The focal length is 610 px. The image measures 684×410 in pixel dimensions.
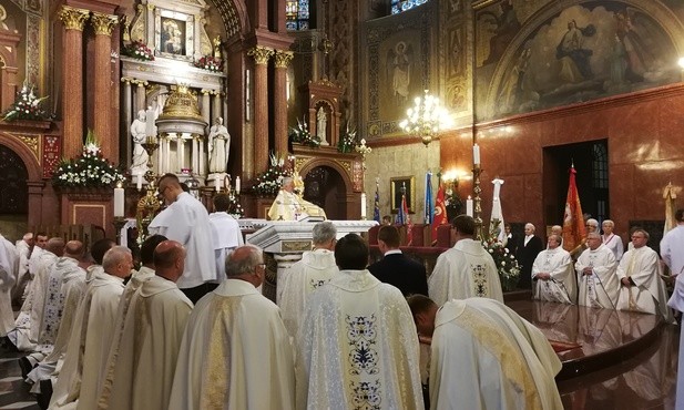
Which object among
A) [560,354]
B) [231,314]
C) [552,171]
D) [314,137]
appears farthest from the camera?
[314,137]

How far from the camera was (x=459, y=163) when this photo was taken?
17438 millimetres

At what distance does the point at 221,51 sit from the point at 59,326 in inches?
518

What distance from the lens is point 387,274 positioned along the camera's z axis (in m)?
4.93

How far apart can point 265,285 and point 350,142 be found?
1148 centimetres

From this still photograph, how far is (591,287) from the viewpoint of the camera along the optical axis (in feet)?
35.5

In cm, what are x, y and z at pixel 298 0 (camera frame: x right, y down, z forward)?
(-149, -707, 2105)

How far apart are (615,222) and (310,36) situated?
11.5 m

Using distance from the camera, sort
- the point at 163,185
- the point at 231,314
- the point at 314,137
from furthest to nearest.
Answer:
1. the point at 314,137
2. the point at 163,185
3. the point at 231,314

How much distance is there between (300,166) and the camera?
1836 centimetres

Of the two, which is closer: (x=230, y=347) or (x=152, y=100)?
(x=230, y=347)

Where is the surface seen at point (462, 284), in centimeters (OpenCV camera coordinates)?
(119, 78, 600)

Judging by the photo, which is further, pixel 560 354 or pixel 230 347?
pixel 560 354

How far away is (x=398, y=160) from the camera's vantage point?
62.8 ft

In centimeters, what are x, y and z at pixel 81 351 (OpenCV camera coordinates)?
(-232, 131, 543)

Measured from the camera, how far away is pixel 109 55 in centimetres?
1486

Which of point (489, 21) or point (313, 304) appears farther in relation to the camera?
point (489, 21)

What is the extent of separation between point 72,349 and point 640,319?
8.14 m

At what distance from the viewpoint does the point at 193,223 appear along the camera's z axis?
5.53 m

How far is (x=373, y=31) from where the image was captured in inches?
787

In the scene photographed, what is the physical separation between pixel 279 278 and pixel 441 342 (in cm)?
407

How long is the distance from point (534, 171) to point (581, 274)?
509 cm

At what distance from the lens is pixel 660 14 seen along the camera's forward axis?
1295 cm
